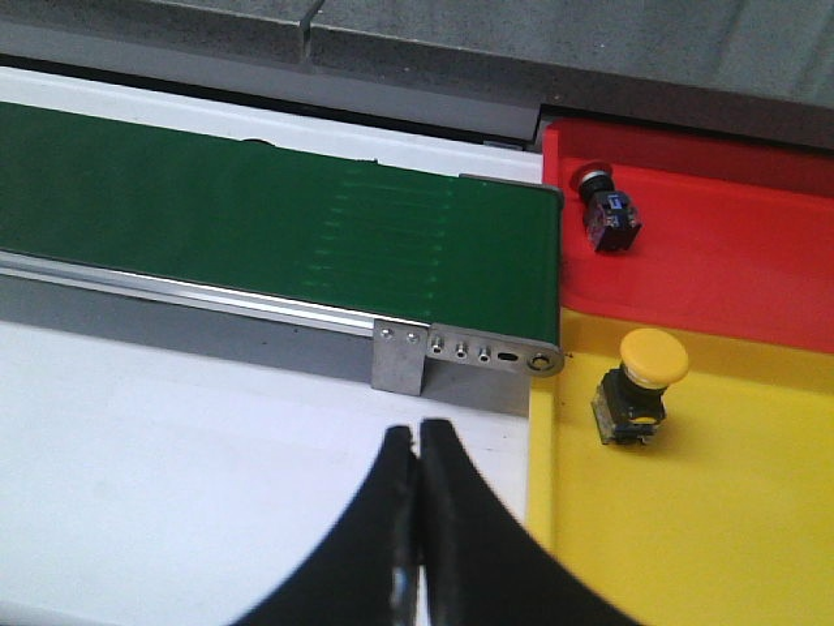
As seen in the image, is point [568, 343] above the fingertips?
Yes.

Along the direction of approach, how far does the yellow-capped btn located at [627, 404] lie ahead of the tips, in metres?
About 0.237 metres.

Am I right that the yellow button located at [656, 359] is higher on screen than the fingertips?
Yes.

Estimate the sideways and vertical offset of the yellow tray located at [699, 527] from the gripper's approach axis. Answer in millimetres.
Right 160 millimetres; down 183 millimetres.

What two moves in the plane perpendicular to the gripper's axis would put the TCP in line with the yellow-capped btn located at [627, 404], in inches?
Right 4.8 inches; down 4.8 inches.

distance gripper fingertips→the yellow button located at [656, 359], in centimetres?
About 27.5 centimetres.

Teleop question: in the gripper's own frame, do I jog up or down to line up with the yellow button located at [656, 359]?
Down.

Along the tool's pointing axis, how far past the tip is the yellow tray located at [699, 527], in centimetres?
About 20.5 centimetres.

